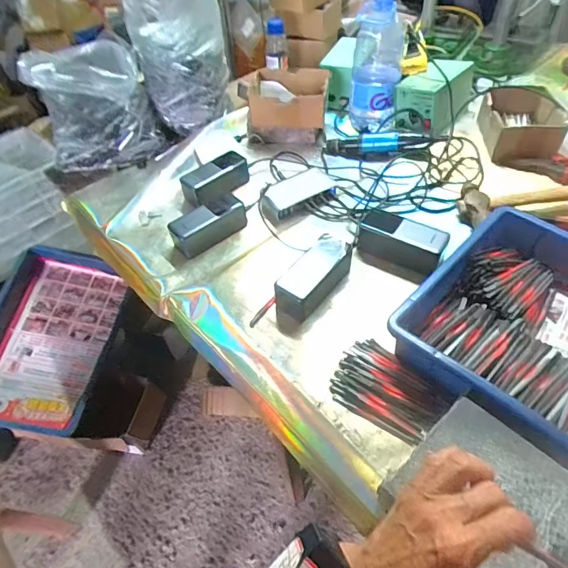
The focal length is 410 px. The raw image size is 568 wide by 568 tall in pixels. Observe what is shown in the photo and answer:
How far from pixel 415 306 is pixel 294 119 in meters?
0.495

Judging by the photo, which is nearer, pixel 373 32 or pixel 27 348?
pixel 373 32

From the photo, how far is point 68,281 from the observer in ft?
3.451

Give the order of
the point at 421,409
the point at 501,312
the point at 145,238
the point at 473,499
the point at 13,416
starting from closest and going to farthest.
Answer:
the point at 473,499 < the point at 421,409 < the point at 501,312 < the point at 145,238 < the point at 13,416

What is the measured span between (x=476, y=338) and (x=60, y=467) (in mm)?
984

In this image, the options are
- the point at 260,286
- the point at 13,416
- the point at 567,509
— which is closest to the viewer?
the point at 567,509

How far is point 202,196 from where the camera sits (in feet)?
2.438

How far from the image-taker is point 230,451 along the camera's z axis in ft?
3.243

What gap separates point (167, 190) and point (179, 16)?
1.009 ft

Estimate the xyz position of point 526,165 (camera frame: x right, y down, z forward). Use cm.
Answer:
(44.0, -21.5, 74.3)

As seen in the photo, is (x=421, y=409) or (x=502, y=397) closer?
(x=502, y=397)

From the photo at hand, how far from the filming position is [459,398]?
44.5 cm

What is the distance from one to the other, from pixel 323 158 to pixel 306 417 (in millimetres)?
542

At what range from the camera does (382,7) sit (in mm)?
739

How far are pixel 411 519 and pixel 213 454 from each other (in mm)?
819

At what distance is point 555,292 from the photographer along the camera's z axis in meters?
0.574

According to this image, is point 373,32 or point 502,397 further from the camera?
point 373,32

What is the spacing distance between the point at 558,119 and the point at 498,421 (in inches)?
24.32

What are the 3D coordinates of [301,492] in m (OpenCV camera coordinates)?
(0.039, 0.468, 0.920)

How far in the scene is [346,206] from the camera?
0.720 metres

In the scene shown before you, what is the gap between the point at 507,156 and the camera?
2.431ft

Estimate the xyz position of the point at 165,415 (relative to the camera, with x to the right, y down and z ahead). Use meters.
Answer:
(-0.305, 0.341, 1.062)

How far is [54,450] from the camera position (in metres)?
1.007
